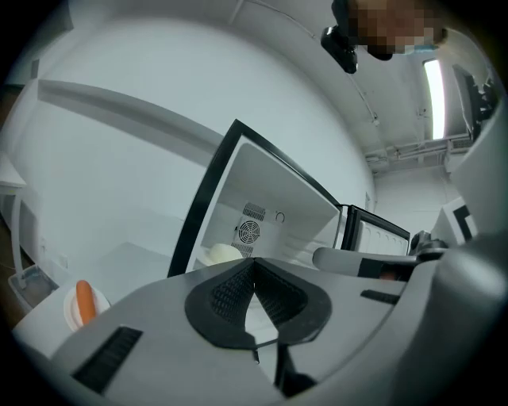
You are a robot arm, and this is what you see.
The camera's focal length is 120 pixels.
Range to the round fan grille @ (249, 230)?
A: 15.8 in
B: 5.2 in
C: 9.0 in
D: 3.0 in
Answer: A: 15.8 in
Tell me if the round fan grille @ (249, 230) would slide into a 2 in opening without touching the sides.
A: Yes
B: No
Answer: B: No
